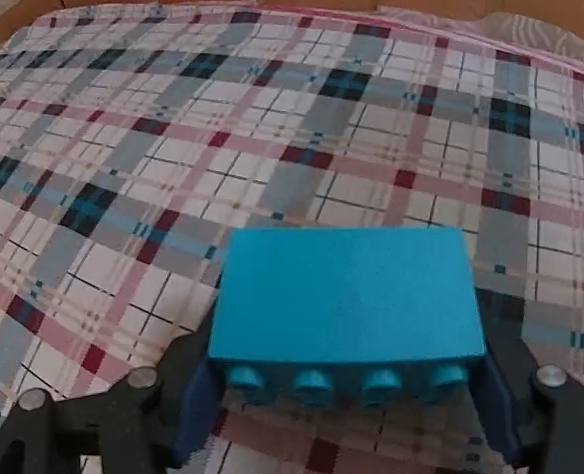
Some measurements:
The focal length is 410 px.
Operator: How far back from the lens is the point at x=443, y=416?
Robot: ~101 mm
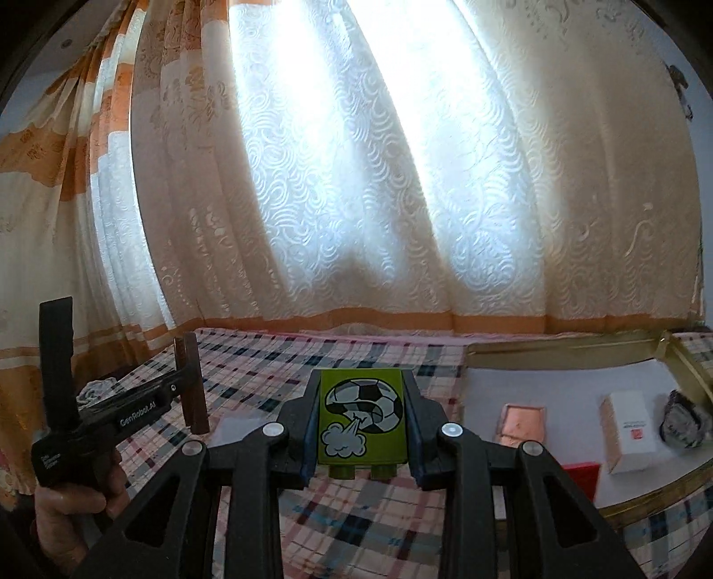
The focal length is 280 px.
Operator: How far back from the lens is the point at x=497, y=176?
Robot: ~267 mm
